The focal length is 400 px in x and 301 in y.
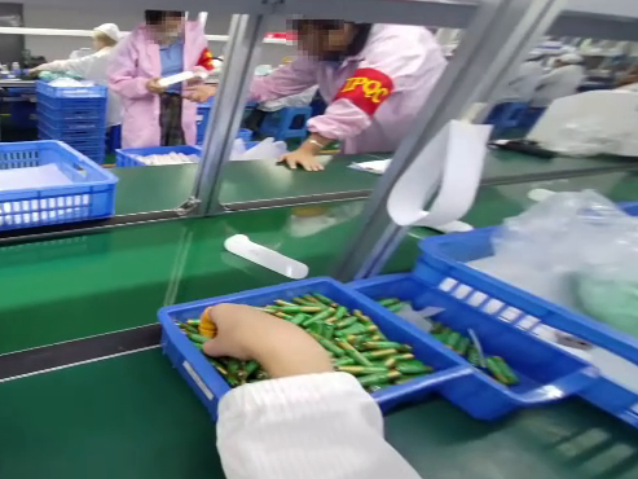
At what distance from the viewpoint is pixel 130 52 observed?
159.8 centimetres

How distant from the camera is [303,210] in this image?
173.7 cm

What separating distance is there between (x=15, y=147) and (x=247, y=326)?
877 mm

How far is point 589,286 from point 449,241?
0.177 m

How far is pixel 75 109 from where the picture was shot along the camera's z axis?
261.2 cm

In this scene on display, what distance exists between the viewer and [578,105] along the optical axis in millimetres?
2480

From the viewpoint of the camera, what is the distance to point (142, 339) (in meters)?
0.454

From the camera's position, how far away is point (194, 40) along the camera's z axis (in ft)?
5.794

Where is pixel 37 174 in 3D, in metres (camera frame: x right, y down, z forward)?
(-0.646, -0.222, 0.855)

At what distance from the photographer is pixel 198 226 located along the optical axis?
889mm

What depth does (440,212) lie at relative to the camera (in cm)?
51.2

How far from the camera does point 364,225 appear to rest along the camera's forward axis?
601mm

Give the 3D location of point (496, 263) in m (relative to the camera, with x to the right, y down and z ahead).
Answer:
(0.222, 0.044, 0.789)

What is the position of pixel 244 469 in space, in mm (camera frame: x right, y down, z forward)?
(-41, 190, 270)
